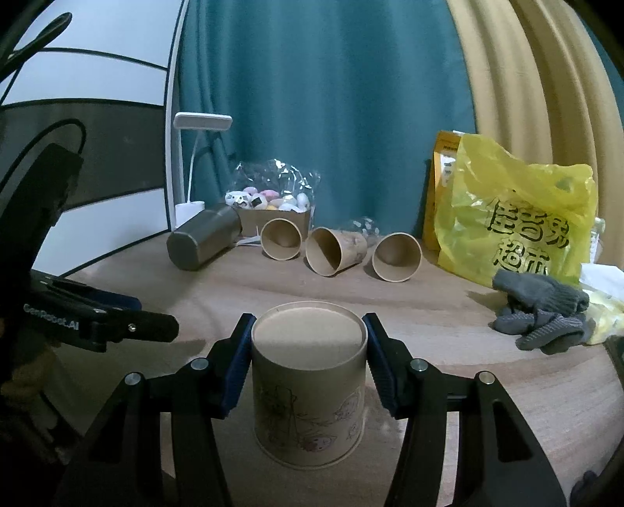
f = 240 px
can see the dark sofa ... False
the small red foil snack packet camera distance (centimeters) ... Small red foil snack packet not visible
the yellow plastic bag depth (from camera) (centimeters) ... 27.5
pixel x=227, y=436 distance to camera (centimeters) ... 11.7
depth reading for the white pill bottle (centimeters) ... Not visible
